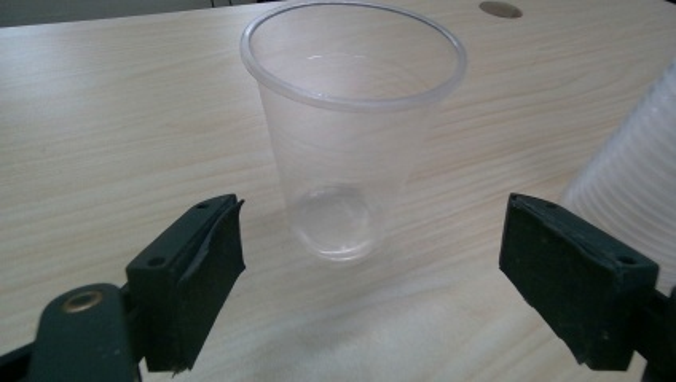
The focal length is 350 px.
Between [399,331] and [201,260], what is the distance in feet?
0.32

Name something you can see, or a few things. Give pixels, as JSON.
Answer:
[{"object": "single clear plastic cup", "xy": [356, 134]}]

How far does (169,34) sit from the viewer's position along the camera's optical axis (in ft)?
0.97

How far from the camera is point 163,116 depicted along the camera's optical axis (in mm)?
223

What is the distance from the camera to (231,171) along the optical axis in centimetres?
19.6

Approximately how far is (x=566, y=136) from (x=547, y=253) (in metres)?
0.22

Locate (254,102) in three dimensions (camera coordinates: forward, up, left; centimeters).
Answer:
(24.0, 6.2, 5.8)

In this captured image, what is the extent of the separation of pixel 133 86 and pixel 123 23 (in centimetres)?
10.7

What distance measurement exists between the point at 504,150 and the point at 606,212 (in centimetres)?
7.8

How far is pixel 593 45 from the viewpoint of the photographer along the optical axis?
343 mm

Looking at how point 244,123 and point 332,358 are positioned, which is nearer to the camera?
point 332,358

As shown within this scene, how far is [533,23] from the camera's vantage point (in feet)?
1.22

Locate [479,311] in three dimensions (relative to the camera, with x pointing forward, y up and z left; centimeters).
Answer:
(15.1, -5.3, -6.2)

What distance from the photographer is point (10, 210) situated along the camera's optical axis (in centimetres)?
16.9

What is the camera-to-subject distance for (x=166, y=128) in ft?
0.71

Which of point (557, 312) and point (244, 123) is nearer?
point (557, 312)

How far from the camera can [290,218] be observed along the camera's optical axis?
16.7cm

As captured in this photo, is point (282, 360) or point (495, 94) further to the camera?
point (495, 94)
